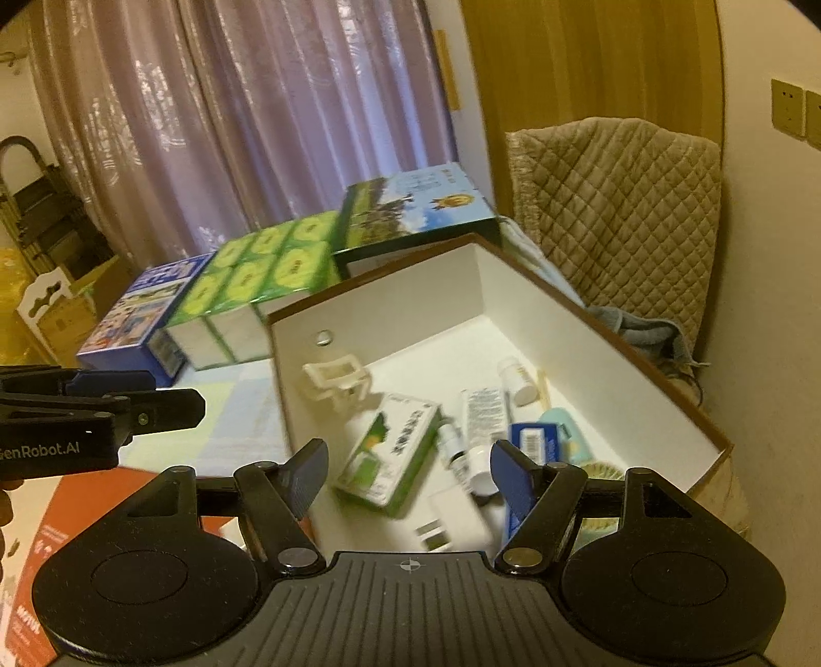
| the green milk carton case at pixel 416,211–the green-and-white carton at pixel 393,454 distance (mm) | 304 |
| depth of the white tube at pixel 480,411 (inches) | 14 |
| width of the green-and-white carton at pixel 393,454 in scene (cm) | 6 |
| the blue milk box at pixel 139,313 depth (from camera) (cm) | 54 |
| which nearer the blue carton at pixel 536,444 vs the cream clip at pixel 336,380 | blue carton |
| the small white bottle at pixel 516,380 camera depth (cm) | 36 |
